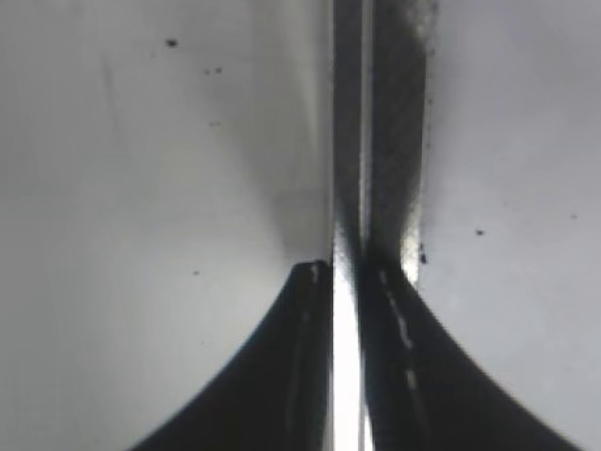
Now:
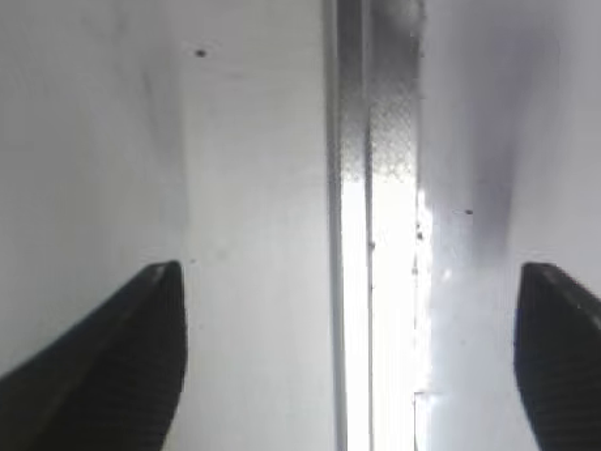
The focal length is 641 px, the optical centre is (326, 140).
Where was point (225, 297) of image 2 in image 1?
[187, 321]
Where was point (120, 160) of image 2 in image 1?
[63, 168]
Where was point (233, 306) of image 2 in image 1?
[196, 331]
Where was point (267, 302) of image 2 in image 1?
[234, 327]
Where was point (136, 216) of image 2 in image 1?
[83, 231]
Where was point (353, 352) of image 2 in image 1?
[331, 381]
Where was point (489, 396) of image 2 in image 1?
hidden
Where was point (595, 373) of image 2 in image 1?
on the gripper
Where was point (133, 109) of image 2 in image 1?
[77, 110]
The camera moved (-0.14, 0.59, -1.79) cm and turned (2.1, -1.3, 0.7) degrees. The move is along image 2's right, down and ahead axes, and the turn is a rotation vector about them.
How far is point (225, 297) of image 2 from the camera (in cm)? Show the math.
Same point in image 1: (187, 321)
Lens distortion: small
Corrected for the turn = (187, 321) rotated by (-2.1, 1.3, -0.7) degrees = (203, 347)
Shift in y = 347 - 297 = 50 px
Pixels from centre = 347 - 140 = 207 px
Depth = (focal length * move down - pixels from centre * move ahead) / shift = (641 * 0.59 - 207 * (-1.79)) / 50 = (378.19 - (-370.53)) / 50 = 748.72 / 50 = 15.0 cm
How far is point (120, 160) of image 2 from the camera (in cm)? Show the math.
Same point in image 1: (63, 168)
Lens distortion: small
Corrected for the turn = (63, 168) rotated by (-2.1, 1.3, -0.7) degrees = (80, 194)
Shift in x = 80 - 120 = -40 px
Pixels from centre = 80 - 326 = -246 px
Depth = (focal length * move right - pixels from centre * move ahead) / shift = (641 * (-0.14) - (-246) * (-1.79)) / (-40) = (-89.74 - 440.34) / (-40) = -530.08 / (-40) = 13.3 cm
